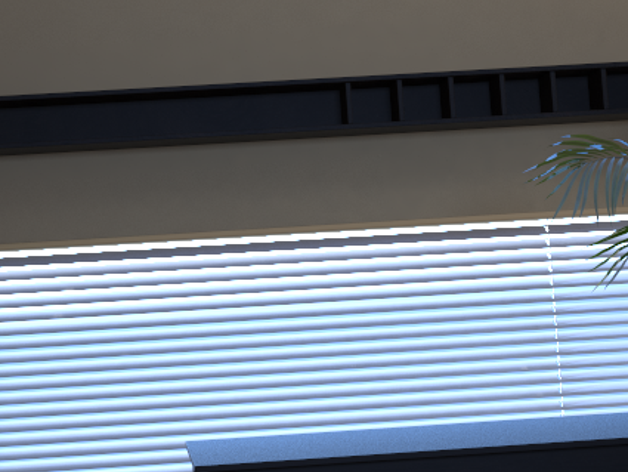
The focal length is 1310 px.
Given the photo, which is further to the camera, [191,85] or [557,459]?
[191,85]

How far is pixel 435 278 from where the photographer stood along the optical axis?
5.90m

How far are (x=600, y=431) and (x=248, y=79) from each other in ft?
7.26

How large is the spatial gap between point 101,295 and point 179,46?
1.14m

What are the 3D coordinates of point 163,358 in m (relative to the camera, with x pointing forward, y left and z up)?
(5.74, 0.66, -0.54)

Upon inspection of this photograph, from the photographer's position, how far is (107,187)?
540 centimetres

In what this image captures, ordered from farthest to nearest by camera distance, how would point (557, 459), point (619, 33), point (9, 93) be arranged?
point (619, 33) → point (9, 93) → point (557, 459)

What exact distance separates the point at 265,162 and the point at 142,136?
21.9 inches

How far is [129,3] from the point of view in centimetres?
547

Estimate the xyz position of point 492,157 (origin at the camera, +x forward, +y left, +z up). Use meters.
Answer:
(5.62, -0.75, 0.33)

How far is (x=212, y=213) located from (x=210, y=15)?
839mm

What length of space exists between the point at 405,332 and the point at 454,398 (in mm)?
363

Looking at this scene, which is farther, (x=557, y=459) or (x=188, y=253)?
(x=188, y=253)

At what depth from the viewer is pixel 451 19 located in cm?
564

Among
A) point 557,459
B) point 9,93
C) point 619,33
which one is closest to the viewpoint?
point 557,459

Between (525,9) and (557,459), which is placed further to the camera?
(525,9)

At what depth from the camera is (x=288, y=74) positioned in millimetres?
5536

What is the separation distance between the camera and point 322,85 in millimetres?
5387

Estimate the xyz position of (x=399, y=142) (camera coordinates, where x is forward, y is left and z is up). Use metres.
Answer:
(5.57, -0.36, 0.39)

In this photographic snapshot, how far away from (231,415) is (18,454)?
0.95m

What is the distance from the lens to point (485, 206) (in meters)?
5.60

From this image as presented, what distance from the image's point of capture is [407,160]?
5.57 meters

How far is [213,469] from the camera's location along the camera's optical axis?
370 cm
